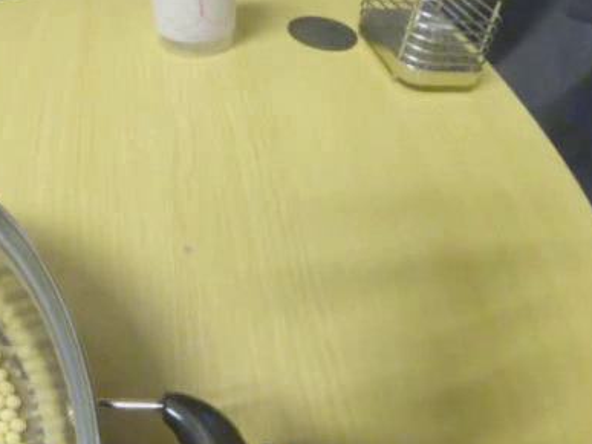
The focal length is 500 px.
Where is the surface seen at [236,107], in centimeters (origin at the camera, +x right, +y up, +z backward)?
(-3.9, 9.1, -33.5)

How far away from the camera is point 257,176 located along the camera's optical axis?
0.973 feet

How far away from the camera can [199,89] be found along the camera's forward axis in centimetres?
34.4

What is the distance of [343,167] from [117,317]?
0.573 ft

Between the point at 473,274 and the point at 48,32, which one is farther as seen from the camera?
the point at 48,32

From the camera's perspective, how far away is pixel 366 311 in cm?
25.0

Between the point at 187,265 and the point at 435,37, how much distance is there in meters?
0.264

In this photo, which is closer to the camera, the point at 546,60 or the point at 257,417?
the point at 257,417

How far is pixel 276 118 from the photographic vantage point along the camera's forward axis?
33.4 cm

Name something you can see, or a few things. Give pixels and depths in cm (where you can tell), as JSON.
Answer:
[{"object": "wire holder", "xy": [432, 13]}, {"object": "small black disc", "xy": [323, 32], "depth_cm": 42.1}]

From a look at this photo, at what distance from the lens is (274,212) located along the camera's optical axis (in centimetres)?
28.1

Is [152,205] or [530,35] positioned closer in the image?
[152,205]

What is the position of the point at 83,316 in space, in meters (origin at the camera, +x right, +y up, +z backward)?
(-0.103, -0.052, -0.220)

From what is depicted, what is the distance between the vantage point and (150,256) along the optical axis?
24.8cm

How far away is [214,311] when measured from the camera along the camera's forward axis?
0.769 ft

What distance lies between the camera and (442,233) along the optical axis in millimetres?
293

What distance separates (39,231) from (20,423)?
12.5cm

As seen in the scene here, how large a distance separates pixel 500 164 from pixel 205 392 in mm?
275
